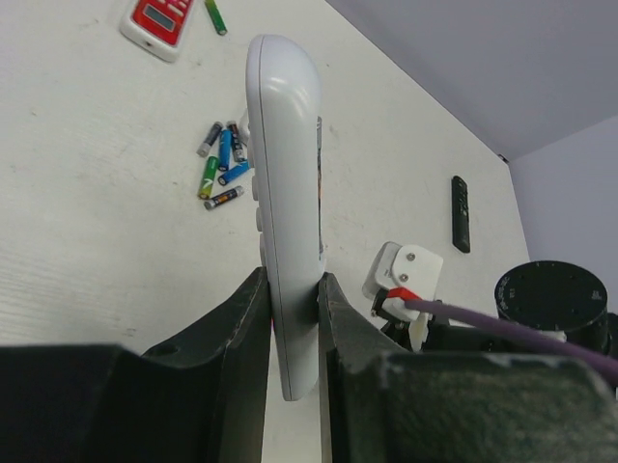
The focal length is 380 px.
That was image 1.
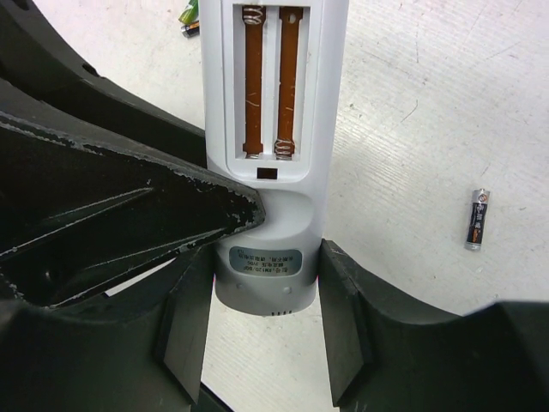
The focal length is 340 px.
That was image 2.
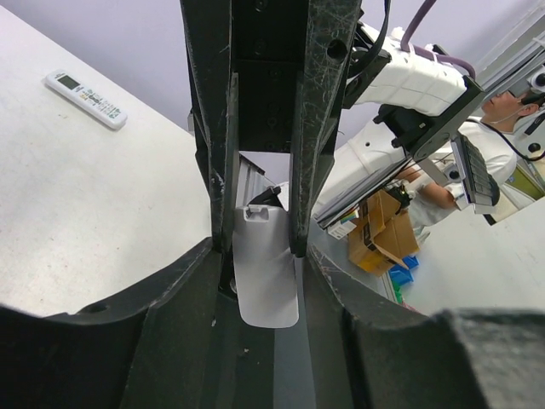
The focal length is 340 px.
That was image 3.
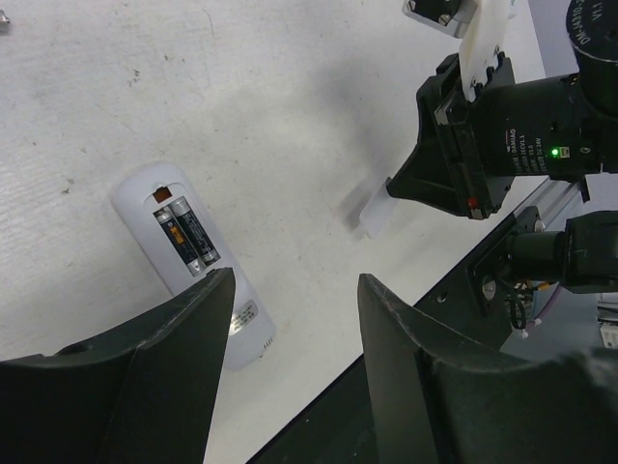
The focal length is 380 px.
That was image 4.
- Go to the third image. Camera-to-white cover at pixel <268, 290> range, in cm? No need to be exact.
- 15 centimeters
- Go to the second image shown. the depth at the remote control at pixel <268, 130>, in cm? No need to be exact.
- 11 centimeters
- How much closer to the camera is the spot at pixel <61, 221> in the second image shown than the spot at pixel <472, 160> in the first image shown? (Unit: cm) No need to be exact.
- 71 centimeters
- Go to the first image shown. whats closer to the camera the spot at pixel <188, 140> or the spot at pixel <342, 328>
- the spot at pixel <342, 328>
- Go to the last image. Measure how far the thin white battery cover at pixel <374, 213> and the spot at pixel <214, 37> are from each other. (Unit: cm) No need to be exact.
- 18 centimeters
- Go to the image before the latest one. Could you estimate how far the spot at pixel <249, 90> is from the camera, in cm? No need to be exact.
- 16 centimeters
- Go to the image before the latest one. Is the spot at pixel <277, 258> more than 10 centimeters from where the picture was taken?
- yes
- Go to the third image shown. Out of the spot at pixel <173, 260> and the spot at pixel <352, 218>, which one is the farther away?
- the spot at pixel <352, 218>
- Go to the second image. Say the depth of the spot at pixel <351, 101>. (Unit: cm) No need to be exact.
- 27 centimeters
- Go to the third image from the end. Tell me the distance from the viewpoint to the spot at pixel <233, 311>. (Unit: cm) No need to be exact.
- 29 centimeters
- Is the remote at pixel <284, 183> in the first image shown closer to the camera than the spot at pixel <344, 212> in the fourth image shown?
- yes
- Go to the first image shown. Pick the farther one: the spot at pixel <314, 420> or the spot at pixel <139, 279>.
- the spot at pixel <139, 279>
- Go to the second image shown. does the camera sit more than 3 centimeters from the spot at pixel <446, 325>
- yes
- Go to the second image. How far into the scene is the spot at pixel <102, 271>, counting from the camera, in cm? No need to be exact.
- 11 centimeters
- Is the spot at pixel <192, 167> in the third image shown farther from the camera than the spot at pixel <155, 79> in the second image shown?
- yes
